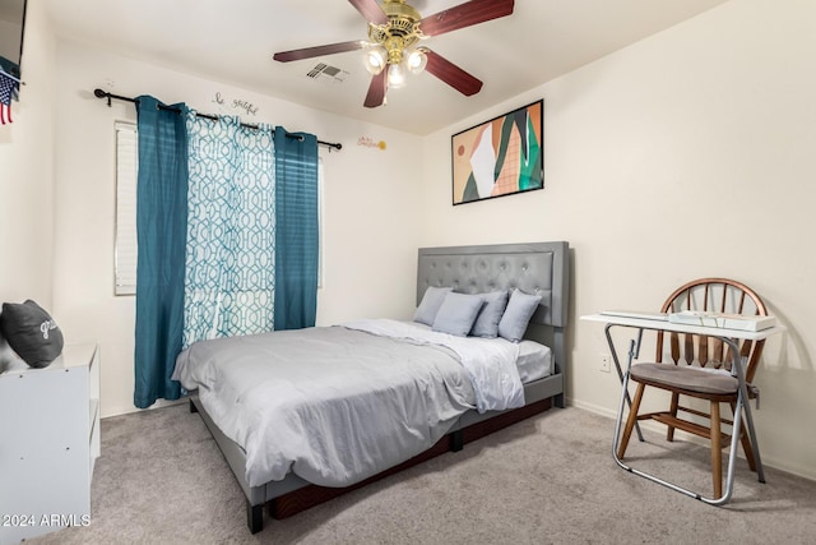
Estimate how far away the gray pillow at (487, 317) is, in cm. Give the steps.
Edges: (496, 290), (483, 337)
True size ≈ 37.4 cm
Apparent size = √((496 - 483)² + (337 - 290)²) = 49 px
Focal length ≈ 390 px
Depth = focal length · true size / apparent size = 390 · 37.4 / 49 = 297.7 cm
